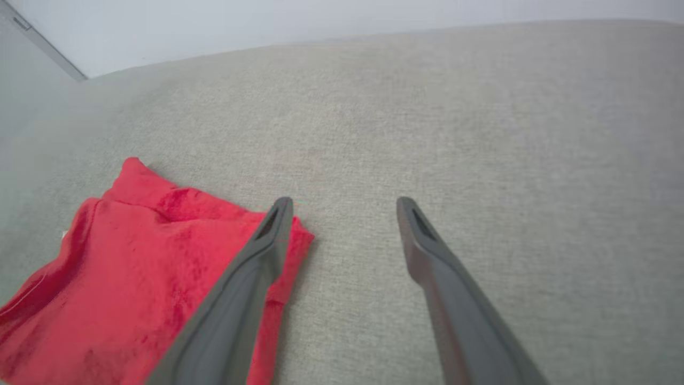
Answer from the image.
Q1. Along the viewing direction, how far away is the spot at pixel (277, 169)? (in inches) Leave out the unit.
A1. 9.1

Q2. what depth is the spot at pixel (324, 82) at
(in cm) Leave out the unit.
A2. 29.7

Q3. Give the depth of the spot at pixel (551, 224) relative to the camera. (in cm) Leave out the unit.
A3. 16.4

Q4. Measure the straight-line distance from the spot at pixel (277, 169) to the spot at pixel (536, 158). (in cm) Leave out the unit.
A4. 20.7

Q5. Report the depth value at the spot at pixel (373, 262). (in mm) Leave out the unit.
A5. 173

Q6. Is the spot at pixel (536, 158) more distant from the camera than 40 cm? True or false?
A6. False

